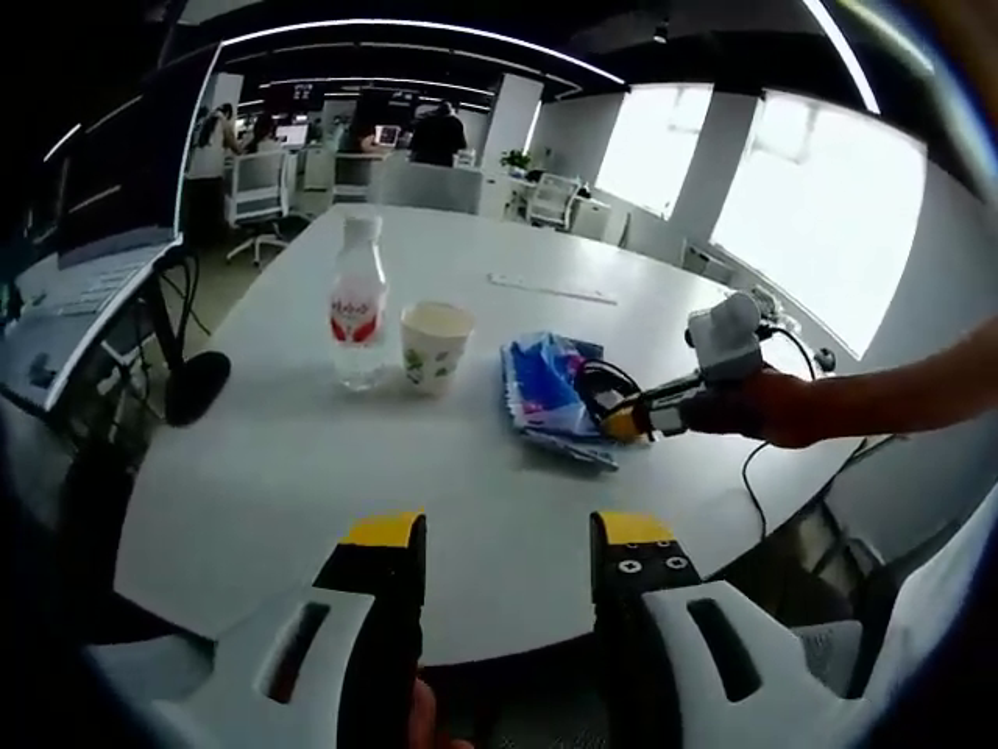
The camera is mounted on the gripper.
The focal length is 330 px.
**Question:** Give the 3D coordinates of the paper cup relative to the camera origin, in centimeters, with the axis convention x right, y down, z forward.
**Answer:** (-6.7, -2.5, 29.2)

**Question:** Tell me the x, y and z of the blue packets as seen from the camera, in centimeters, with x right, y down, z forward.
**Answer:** (3.7, 1.7, 33.7)

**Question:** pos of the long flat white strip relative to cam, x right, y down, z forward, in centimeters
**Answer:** (9.6, -16.6, 65.9)

